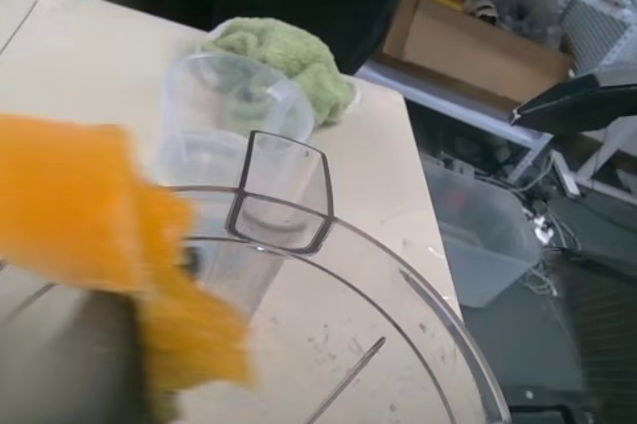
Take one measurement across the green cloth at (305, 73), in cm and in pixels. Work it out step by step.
Physical size: about 14.4 cm
Opposite edges: (228, 22), (349, 103)
Apparent size = sqrt((349 - 228)^2 + (103 - 22)^2) = 146 px
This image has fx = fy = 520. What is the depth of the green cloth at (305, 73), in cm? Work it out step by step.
Distance = focal length * physical size / apparent size = 520 * 14.4 / 146 = 51.3 cm
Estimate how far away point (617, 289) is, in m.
0.079
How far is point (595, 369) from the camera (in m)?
0.082
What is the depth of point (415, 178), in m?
0.524
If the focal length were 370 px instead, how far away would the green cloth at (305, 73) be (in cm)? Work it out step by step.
Distance = focal length * physical size / apparent size = 370 * 14.4 / 146 = 36.5 cm
